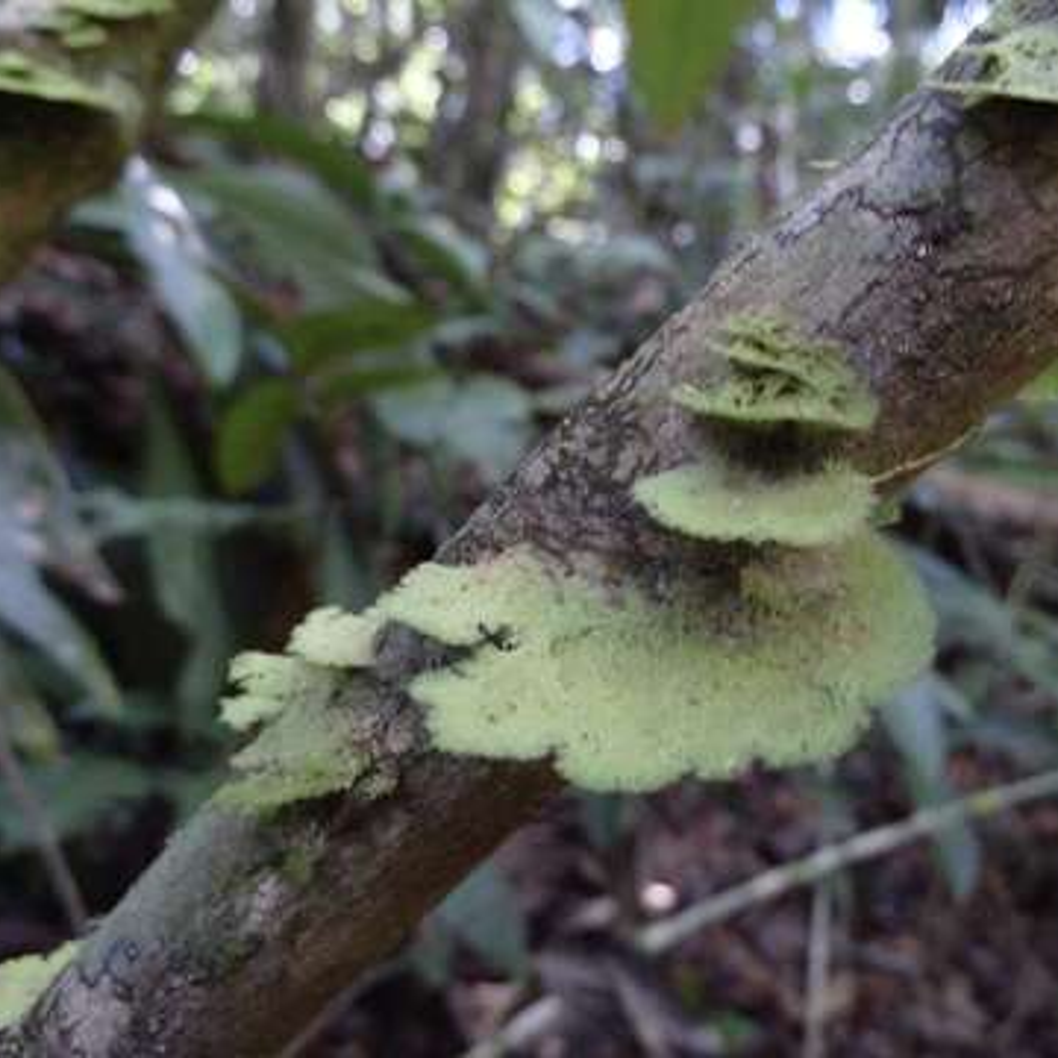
The camera sees the green leaf near (186, 574) at a depth of 97.2 cm.
